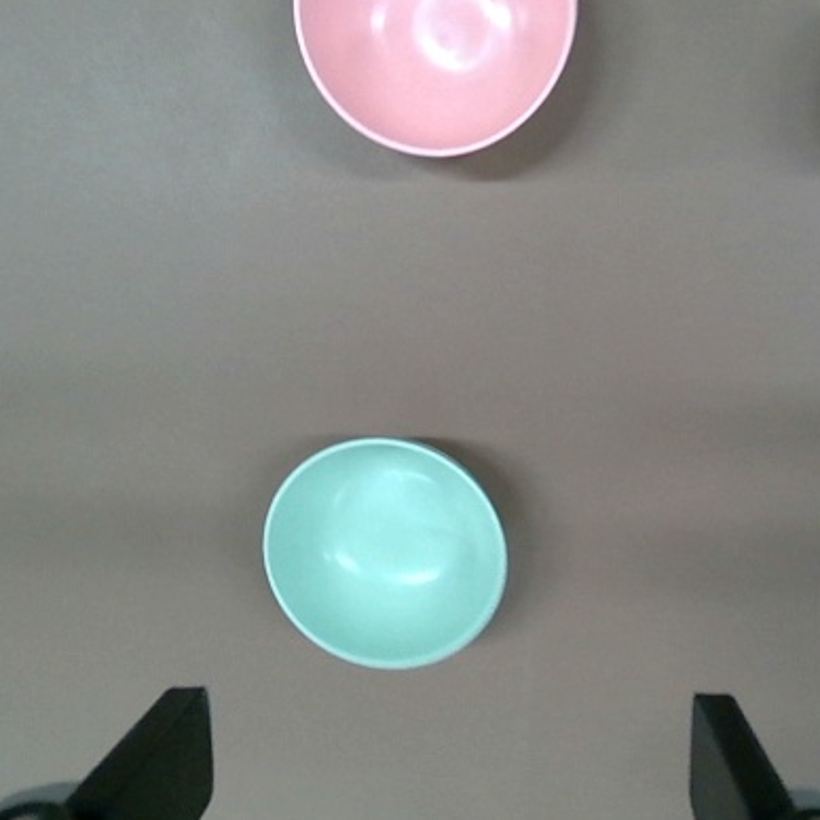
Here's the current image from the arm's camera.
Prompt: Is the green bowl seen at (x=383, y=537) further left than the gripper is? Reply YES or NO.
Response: YES

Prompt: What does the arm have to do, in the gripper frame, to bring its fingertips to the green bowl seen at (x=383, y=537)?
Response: Left: 2.6 inches / down: 2.2 inches / forward: 13.2 inches

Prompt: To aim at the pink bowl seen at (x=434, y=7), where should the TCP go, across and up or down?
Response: Left: 1.1 inches / up: 9.4 inches

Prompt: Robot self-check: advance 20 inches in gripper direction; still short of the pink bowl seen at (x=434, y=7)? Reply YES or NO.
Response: NO

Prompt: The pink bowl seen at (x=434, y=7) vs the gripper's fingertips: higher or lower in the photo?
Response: Higher

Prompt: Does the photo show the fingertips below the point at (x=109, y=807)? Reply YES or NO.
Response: NO

